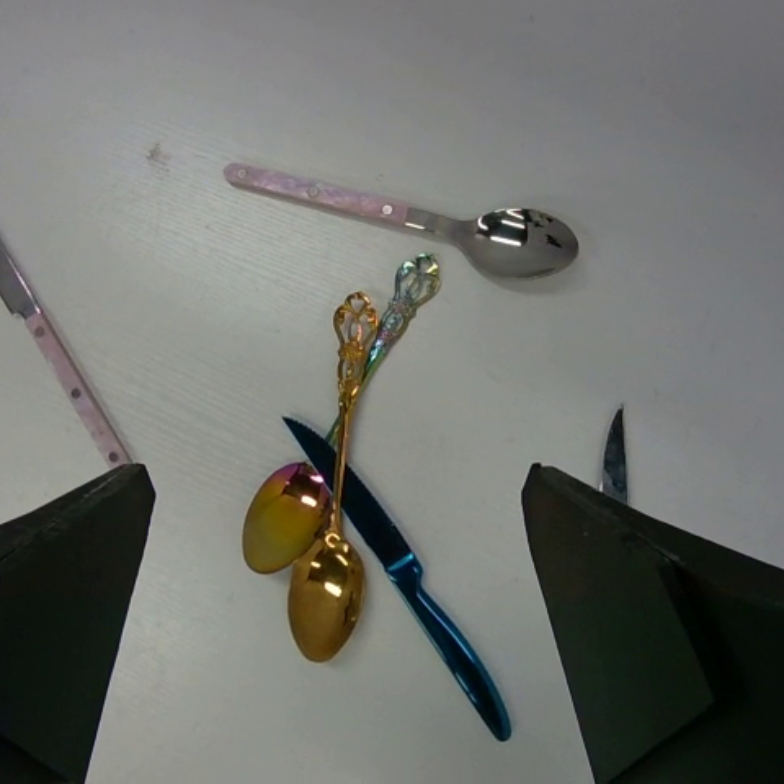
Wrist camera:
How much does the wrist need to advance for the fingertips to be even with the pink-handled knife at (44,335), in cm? 20.4 centimeters
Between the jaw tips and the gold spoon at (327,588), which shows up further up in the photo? the jaw tips
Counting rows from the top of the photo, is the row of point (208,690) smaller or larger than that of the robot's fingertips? larger
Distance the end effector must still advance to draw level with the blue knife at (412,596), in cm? 6.8 centimeters
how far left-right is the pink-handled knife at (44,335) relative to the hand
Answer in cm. 18.1 centimeters to the left
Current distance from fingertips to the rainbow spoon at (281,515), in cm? 21.5 centimeters
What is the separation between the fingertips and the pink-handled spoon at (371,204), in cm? 26.7 centimeters
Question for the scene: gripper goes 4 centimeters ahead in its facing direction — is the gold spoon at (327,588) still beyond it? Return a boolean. true
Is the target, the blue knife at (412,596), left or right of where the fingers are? right
